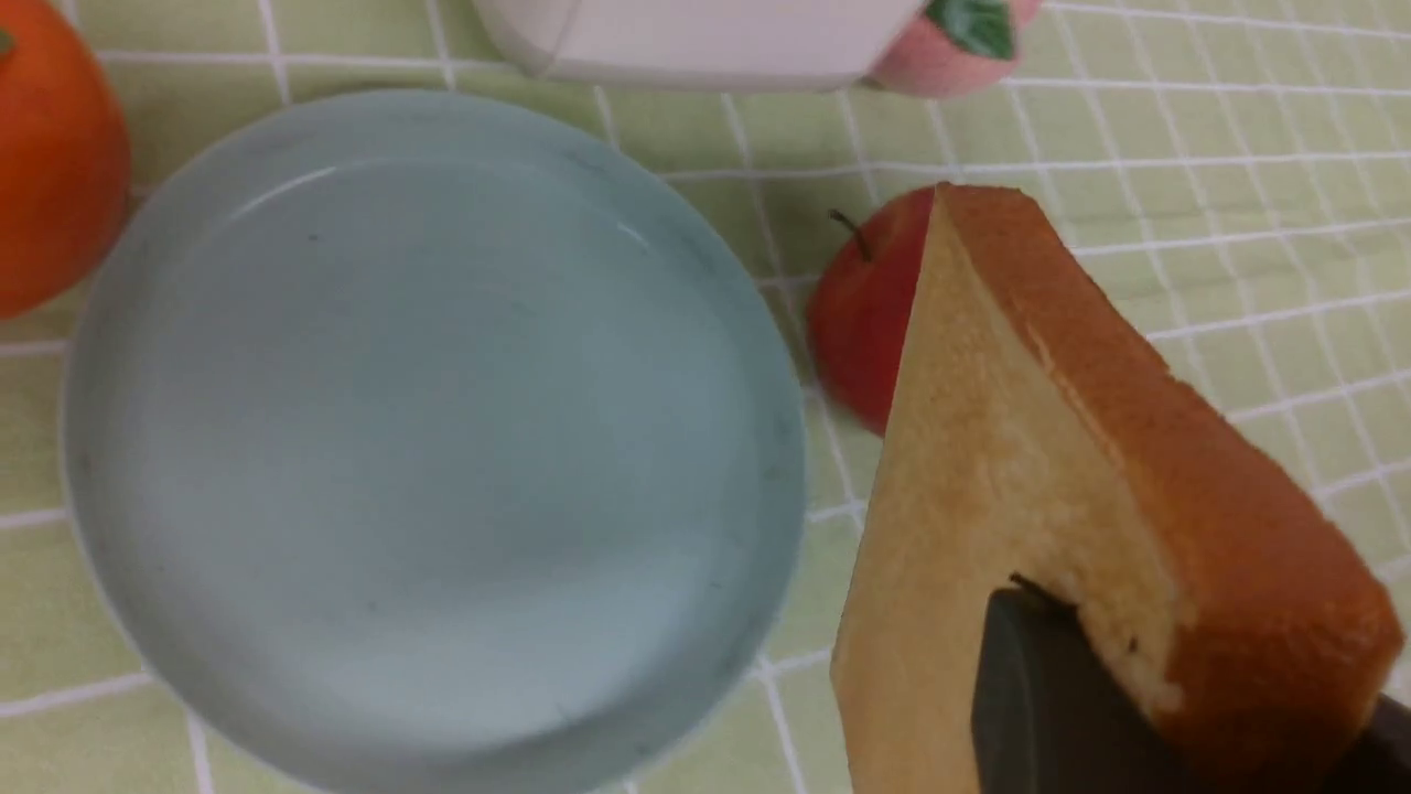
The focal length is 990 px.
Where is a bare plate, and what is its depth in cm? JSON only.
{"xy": [419, 419], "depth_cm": 25.5}
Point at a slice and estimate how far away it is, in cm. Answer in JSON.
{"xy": [1025, 474], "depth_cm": 11.6}
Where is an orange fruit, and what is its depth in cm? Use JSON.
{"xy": [49, 154], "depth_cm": 18.8}
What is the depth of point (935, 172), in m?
0.377
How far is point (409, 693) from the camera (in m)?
0.234
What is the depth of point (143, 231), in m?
0.225
